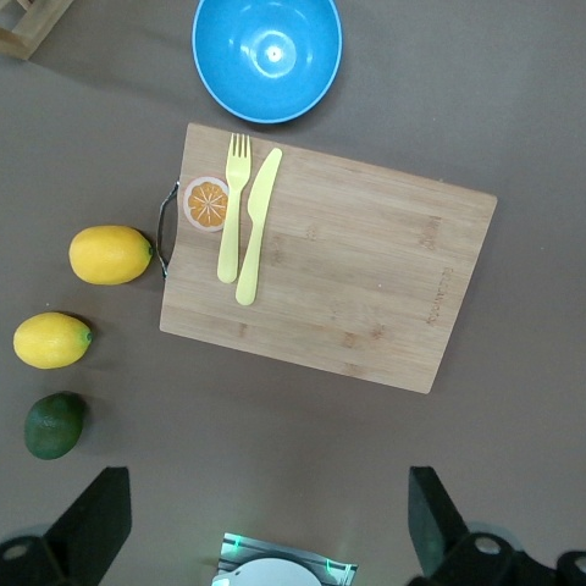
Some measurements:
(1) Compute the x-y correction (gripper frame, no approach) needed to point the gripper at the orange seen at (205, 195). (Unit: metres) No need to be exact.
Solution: 0.09 left / 0.14 up
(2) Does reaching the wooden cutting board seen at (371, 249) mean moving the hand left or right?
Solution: right
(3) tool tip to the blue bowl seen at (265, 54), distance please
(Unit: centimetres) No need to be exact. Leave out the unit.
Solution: 42
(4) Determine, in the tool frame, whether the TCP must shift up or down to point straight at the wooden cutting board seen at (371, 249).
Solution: up
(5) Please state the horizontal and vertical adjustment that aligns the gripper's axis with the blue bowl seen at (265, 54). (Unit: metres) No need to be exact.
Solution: 0.02 left / 0.27 up
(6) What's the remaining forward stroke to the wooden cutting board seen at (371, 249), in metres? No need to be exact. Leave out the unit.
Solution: 0.36
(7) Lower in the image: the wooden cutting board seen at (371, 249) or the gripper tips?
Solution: the gripper tips
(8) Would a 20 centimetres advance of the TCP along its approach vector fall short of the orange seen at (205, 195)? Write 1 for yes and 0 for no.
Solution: 1
